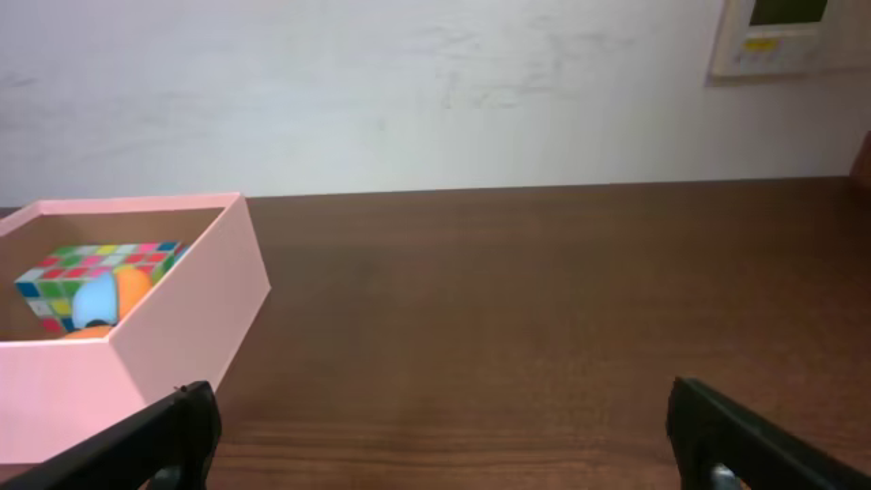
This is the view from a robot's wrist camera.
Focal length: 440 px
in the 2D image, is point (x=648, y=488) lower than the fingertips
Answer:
Yes
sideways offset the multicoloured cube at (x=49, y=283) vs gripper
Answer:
Left: 12.4 inches
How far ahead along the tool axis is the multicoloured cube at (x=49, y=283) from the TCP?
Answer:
Approx. 9.4 inches
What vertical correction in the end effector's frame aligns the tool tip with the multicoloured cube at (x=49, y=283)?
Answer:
Down: 4.2 inches
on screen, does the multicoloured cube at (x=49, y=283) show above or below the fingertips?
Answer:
Above
